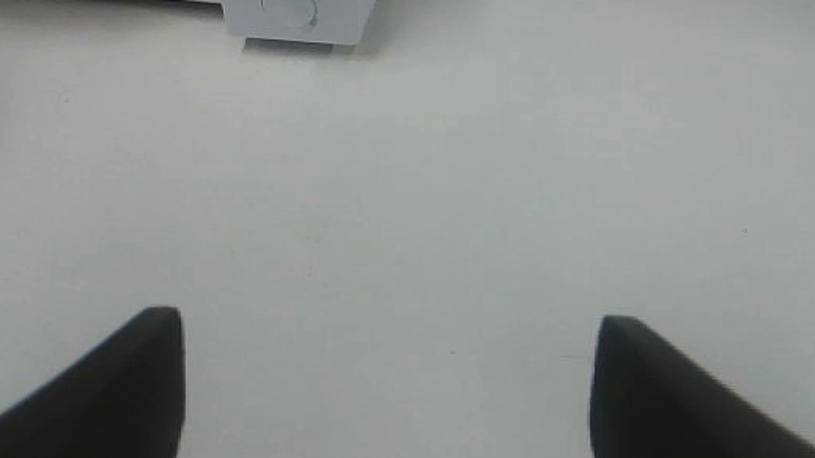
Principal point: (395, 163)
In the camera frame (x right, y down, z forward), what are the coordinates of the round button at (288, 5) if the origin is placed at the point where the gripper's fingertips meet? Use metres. [-0.067, -0.129, 0.367]
